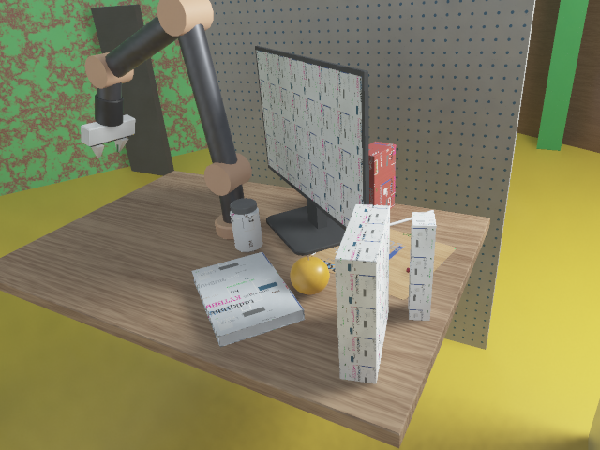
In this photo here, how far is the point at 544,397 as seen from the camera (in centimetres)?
141.1

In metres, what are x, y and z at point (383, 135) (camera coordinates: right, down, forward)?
(0.258, -0.275, 1.444)

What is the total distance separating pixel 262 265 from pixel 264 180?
814 millimetres

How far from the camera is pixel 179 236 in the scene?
3.857ft

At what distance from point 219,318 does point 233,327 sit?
40 mm

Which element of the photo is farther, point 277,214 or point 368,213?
point 277,214

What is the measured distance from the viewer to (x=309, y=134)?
1.012 meters

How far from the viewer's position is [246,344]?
803mm

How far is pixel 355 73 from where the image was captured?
30.68 inches

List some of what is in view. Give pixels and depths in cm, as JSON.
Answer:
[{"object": "box", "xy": [421, 264], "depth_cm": 77.3}, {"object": "book", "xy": [246, 298], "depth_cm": 88.1}, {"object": "jar", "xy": [246, 225], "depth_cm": 104.2}, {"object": "monitor", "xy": [315, 143], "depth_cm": 99.8}]

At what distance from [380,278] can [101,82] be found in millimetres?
886

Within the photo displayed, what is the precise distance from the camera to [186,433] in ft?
4.558

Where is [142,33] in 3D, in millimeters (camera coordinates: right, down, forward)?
(-343, -419, 1028)

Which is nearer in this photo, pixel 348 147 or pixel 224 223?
pixel 348 147

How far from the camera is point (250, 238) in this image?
41.68 inches

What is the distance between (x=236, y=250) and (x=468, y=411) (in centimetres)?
86.0

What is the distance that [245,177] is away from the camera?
1.111 metres

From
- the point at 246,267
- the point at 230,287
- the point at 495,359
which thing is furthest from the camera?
the point at 495,359
